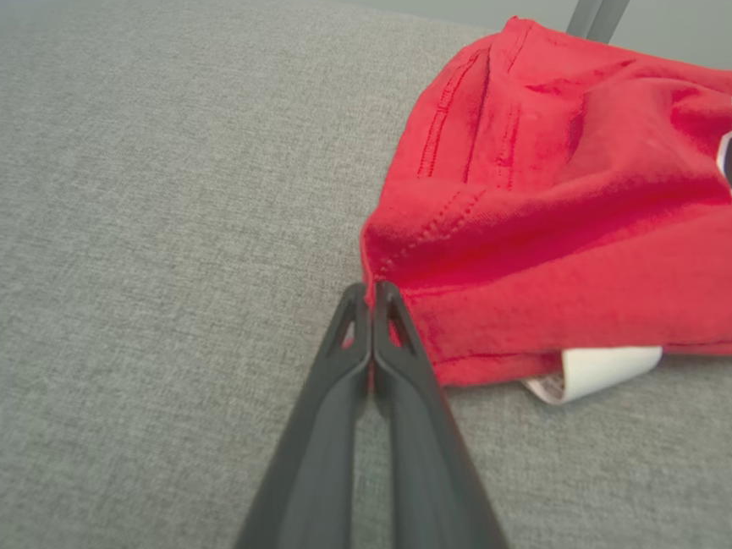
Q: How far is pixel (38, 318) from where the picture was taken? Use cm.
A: Depth: 11.5 cm.
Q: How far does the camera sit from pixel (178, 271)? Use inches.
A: Somewhere near 5.1 in.
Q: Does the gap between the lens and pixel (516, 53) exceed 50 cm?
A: No.
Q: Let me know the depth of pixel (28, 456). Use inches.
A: It's 3.7 in away.
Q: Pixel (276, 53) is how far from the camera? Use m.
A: Close to 0.227 m.
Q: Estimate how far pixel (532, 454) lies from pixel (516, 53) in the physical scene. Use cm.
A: Straight line: 22.6 cm.
